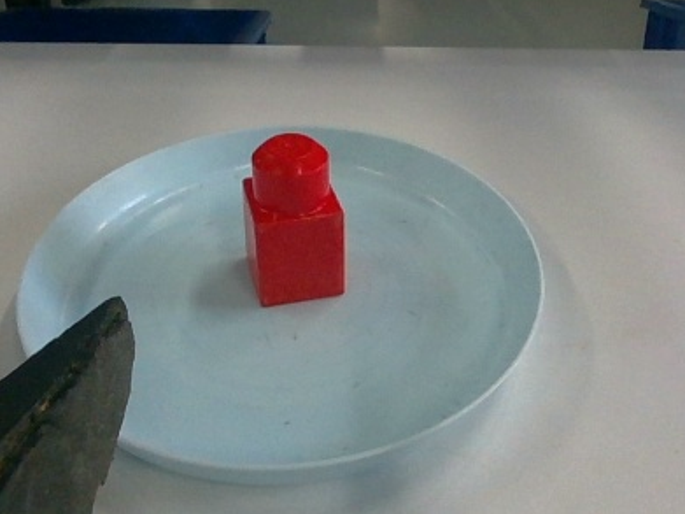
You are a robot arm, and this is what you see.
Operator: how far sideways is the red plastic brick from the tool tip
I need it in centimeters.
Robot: left: 3.4 cm
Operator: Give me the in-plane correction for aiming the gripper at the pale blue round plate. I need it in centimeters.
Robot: right: 2.3 cm and down: 10.7 cm
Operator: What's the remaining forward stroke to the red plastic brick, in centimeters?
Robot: 12.3 cm
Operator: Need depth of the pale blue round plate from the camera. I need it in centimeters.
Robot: 25.3 cm
